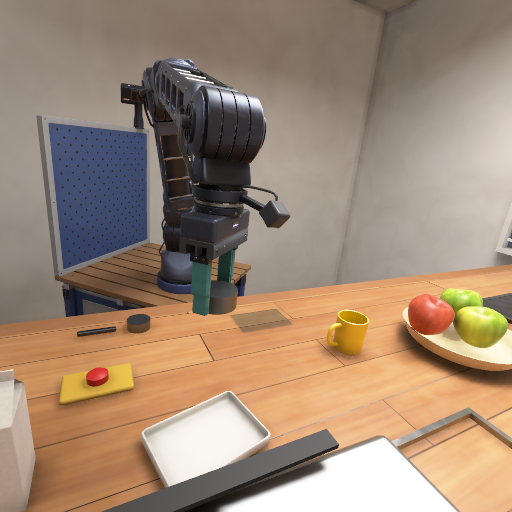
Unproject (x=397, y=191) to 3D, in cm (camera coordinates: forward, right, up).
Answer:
(287.0, 128.9, 58.8)

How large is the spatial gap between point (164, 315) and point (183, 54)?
214.5 cm

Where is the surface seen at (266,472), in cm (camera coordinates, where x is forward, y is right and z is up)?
(27.7, 0.9, -19.0)

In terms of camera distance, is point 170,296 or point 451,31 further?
point 451,31

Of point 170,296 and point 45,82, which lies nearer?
point 170,296

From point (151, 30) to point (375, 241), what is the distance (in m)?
2.554

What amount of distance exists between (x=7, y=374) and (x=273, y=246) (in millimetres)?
2814

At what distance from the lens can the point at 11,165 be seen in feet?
6.746

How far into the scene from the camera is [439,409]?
2.167 ft

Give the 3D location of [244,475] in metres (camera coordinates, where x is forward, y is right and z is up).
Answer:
(0.273, -0.010, -0.190)

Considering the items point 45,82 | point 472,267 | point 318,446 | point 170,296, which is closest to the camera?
point 318,446

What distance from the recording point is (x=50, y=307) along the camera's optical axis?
7.960ft

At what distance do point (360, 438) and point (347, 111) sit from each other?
3085 mm

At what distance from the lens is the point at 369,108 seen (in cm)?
311.0

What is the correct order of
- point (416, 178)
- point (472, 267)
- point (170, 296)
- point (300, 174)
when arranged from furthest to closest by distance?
point (300, 174) > point (416, 178) > point (472, 267) > point (170, 296)

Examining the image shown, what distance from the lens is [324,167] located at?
3120mm

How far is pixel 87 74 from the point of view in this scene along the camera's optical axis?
2.081m

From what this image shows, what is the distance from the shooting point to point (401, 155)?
2.813 metres

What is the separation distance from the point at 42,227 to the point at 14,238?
18.6cm

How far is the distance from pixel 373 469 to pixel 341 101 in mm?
3214

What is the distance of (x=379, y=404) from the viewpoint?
658 millimetres

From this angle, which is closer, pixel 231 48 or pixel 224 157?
pixel 224 157

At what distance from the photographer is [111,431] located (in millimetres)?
537
